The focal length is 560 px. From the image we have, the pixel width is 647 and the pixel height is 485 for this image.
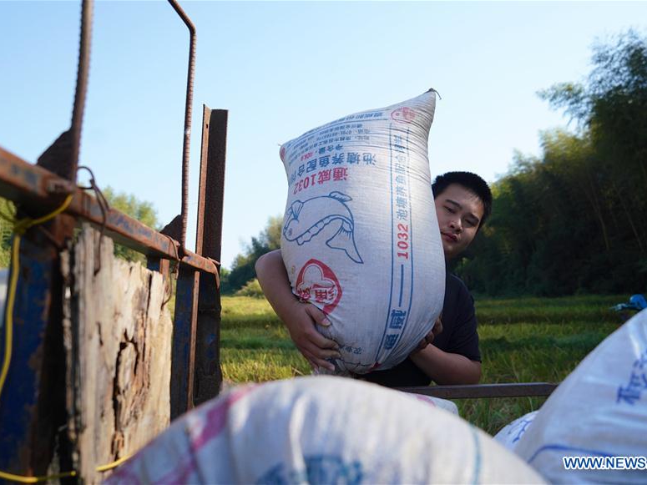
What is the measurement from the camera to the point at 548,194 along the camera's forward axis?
17380mm

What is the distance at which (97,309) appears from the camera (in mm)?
831

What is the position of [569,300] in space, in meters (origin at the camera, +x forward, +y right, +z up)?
(15.12, 6.61, -1.57)

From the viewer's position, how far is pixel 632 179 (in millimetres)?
12065

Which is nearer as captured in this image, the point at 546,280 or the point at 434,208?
the point at 434,208

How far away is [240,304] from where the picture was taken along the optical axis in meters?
17.2

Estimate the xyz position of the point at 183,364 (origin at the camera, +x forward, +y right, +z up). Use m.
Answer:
(1.74, -0.44, -0.38)

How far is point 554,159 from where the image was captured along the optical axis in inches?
665

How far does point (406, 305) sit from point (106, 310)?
3.08 feet

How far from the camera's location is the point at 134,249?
127 centimetres

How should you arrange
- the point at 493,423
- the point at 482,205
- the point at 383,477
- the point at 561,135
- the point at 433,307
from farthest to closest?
1. the point at 561,135
2. the point at 493,423
3. the point at 482,205
4. the point at 433,307
5. the point at 383,477

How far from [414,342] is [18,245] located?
1206 mm

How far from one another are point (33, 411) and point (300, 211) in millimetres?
1083

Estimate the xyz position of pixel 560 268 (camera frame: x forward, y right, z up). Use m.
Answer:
(18.46, 7.78, -0.85)

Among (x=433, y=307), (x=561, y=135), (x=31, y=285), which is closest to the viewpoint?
(x=31, y=285)

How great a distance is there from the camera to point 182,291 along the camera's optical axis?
1.76 m

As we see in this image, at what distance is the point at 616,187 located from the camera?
14392mm

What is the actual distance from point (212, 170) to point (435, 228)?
3.36 ft

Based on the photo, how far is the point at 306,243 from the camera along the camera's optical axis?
5.47 ft

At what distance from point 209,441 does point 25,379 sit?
302 millimetres

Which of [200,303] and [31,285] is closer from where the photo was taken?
[31,285]

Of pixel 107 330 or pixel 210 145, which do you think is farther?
pixel 210 145

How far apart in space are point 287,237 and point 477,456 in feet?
3.85
